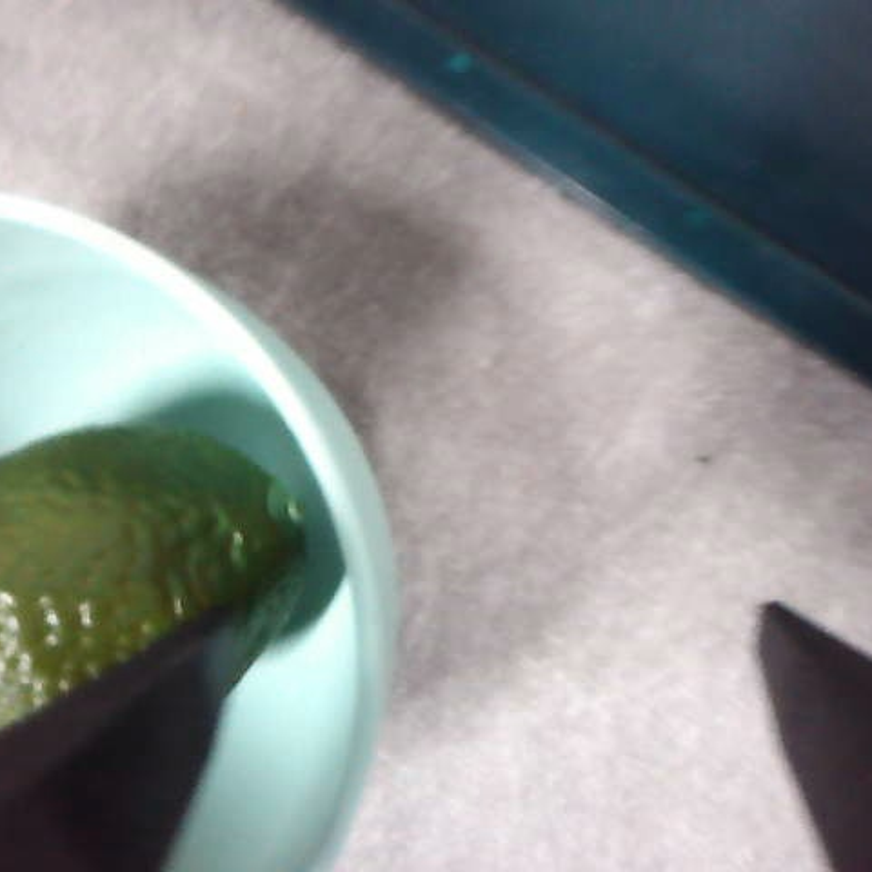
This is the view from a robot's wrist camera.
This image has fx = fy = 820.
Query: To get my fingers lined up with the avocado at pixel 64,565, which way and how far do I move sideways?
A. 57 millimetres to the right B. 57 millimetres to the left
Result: B. 57 millimetres to the left
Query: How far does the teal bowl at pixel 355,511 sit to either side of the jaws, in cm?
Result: 1.8 centimetres to the left
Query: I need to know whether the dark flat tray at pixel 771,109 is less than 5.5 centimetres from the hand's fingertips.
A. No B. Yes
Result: A. No
